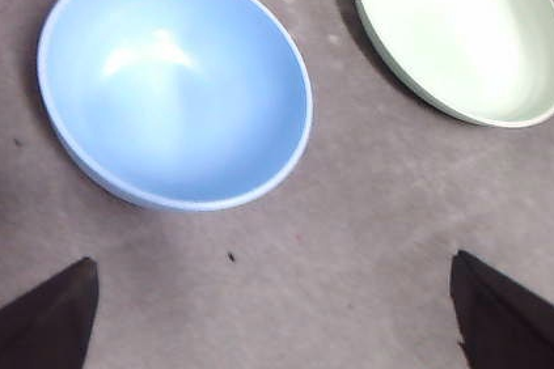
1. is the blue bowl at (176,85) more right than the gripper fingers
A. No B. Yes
A. No
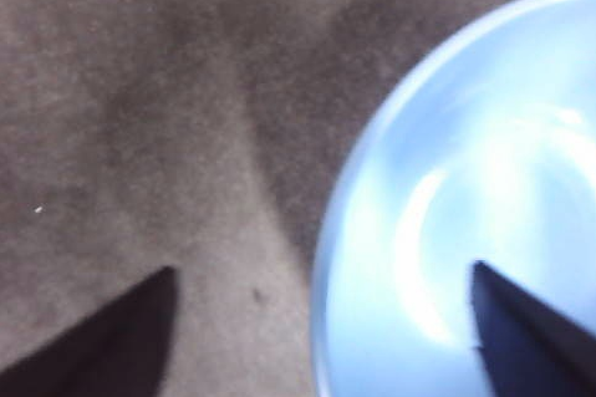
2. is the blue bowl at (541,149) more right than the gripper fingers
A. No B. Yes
B. Yes
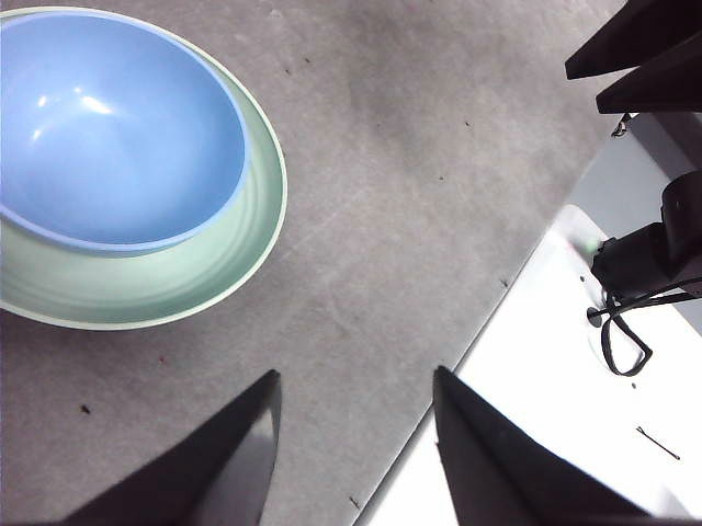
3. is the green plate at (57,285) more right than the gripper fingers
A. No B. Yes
A. No
